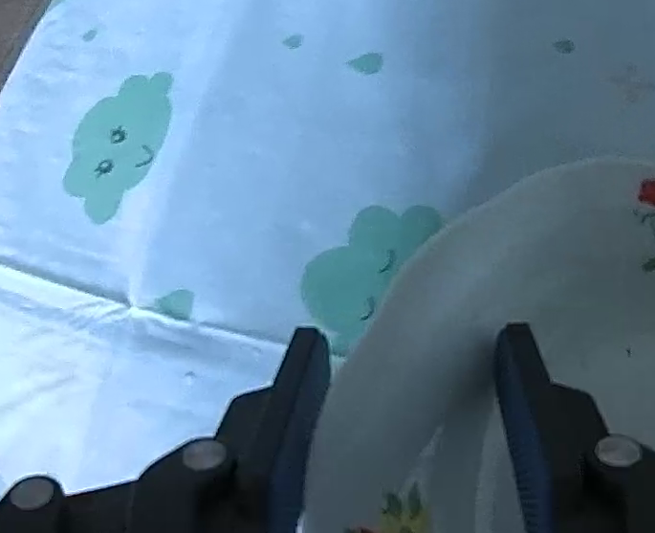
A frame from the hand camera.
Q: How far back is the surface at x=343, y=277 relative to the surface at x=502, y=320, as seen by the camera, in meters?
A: 0.070 m
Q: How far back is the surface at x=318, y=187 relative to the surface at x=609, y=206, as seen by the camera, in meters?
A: 0.079 m
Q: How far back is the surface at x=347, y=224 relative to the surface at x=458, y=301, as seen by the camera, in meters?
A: 0.084 m
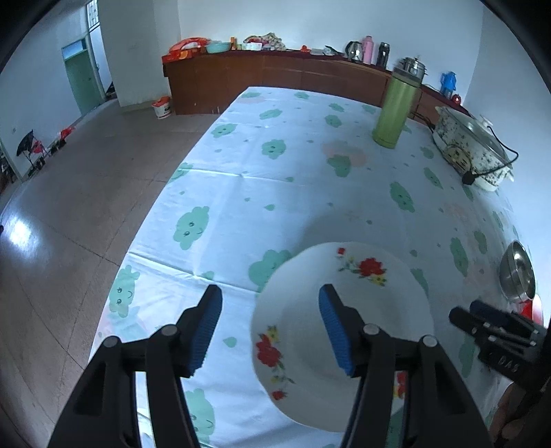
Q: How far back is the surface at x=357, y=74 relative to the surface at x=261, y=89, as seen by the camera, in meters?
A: 0.866 m
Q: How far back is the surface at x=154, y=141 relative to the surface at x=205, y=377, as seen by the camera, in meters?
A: 1.690 m
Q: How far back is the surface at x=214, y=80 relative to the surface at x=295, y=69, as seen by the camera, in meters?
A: 0.233 m
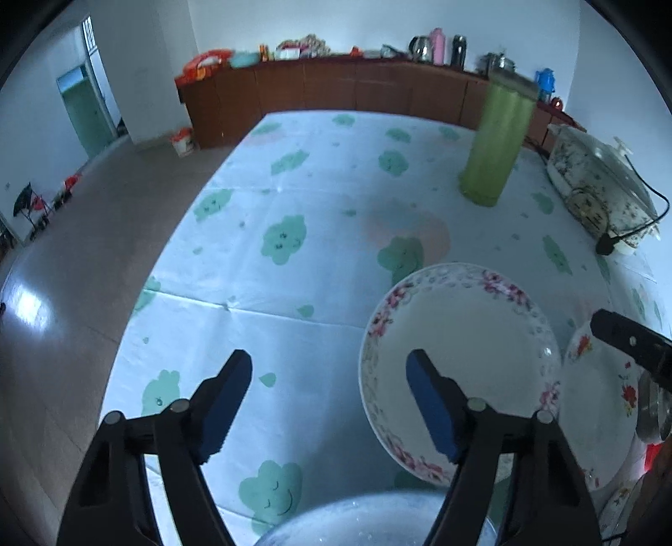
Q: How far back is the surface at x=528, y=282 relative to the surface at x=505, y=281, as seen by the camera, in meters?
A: 0.031 m
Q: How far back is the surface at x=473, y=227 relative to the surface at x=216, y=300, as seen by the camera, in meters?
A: 0.036 m
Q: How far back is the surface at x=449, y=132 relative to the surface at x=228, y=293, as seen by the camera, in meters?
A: 0.178 m
